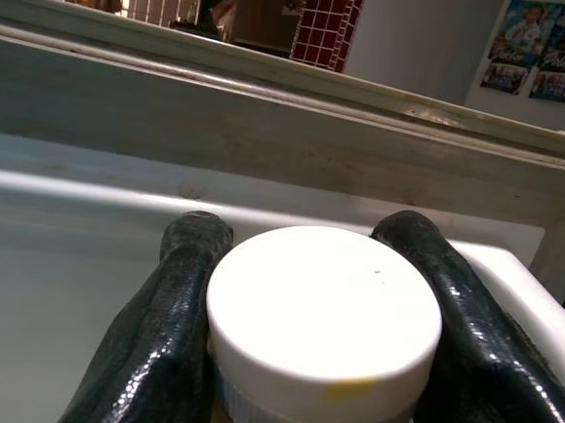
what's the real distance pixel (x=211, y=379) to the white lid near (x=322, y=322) 0.021 m
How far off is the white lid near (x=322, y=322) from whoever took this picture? 0.061 m
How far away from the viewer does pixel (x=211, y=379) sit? 0.064 m
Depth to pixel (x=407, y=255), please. 0.079 m
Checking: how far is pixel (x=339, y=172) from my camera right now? 0.128 m
